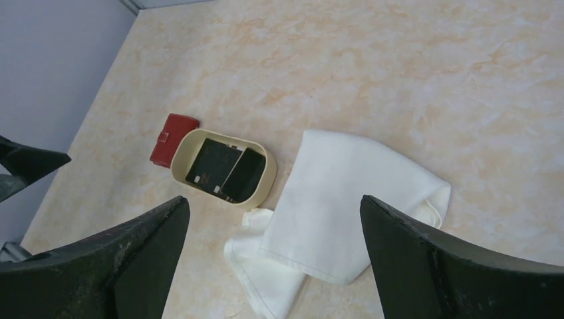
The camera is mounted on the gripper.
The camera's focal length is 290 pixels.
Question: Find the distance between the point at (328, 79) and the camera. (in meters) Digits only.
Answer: 0.480

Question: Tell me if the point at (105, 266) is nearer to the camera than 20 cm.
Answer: yes

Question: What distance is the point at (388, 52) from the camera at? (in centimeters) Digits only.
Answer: 45.1

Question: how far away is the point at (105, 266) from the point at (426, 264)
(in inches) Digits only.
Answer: 3.5

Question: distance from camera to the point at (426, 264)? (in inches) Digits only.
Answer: 3.3

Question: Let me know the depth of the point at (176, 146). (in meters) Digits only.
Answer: 0.544

